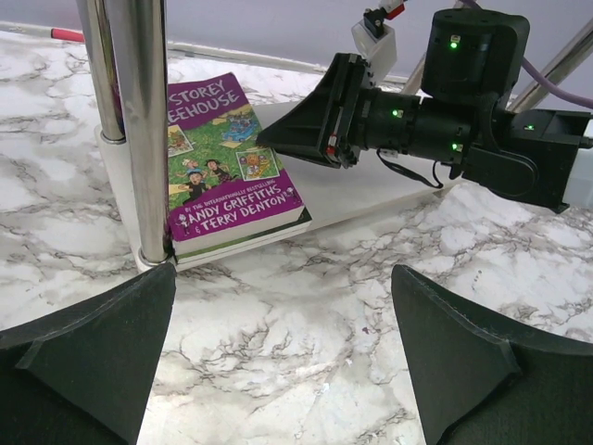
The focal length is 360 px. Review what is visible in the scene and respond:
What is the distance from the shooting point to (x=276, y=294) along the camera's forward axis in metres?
0.433

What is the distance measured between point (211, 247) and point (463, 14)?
28.9cm

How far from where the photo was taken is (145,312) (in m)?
0.120

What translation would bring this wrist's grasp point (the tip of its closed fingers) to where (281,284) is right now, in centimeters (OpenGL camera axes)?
(-1.6, -5.1, -29.3)

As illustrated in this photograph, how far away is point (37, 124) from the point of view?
0.463 m

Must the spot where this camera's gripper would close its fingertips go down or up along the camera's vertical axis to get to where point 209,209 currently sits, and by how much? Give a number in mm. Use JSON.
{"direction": "up", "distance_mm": 36}

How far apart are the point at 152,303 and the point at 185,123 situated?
0.994 ft

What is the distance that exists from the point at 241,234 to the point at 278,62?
45.8 cm

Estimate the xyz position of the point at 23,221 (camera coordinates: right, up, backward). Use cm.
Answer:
(-30.3, 0.6, -39.4)

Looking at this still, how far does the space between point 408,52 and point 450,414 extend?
0.794 m

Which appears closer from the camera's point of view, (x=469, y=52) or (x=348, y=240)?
(x=469, y=52)

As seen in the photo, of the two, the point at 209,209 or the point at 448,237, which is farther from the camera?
the point at 448,237

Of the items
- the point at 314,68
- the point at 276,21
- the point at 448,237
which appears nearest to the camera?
the point at 448,237

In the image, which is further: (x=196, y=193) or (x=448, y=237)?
(x=448, y=237)

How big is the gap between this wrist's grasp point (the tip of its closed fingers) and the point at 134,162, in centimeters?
14.6

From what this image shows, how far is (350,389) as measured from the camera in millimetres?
397

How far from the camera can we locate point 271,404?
0.367 meters

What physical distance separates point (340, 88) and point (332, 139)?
4.8cm

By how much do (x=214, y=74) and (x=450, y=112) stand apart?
0.440 metres

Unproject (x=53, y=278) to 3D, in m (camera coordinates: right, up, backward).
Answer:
(-0.255, -0.053, -0.371)

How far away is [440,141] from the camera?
31.9cm

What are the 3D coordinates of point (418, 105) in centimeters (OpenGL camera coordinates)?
(10.8, 11.1, -32.8)

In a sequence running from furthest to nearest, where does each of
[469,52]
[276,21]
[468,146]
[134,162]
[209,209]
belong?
[276,21], [209,209], [468,146], [469,52], [134,162]

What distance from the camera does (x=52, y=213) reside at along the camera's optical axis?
407 mm

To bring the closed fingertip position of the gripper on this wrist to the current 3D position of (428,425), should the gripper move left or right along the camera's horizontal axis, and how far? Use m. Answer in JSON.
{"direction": "right", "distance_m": 0.046}

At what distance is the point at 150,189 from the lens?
0.257m

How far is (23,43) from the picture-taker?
53.1 cm
